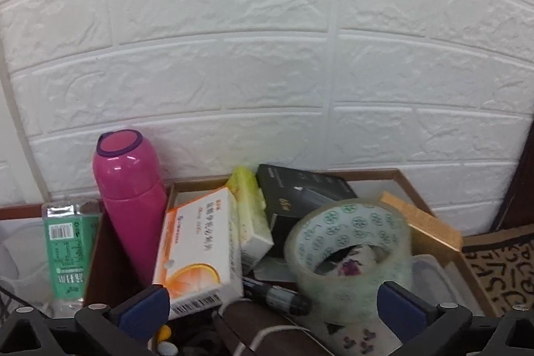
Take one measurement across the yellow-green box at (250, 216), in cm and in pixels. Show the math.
True size: about 2.4 cm
Edges: (238, 219), (266, 213)
Apparent size = sqrt((266 - 238)^2 + (219 - 213)^2) = 29 px
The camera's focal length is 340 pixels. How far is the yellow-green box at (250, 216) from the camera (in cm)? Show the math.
Distance = focal length * true size / apparent size = 340 * 2.4 / 29 = 28.1 cm
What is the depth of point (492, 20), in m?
0.269
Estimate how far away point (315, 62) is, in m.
0.289
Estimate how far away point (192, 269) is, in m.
0.228
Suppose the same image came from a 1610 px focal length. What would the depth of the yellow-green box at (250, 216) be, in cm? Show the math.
Distance = focal length * true size / apparent size = 1610 * 2.4 / 29 = 133.2 cm
